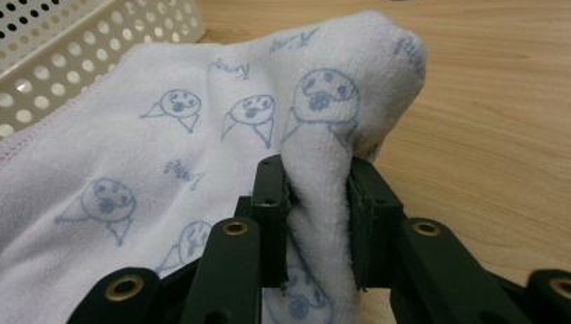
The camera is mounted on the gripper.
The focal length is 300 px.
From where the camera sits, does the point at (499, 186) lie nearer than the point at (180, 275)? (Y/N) N
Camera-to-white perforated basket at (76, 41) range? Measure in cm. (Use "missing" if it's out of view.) 22.6 cm
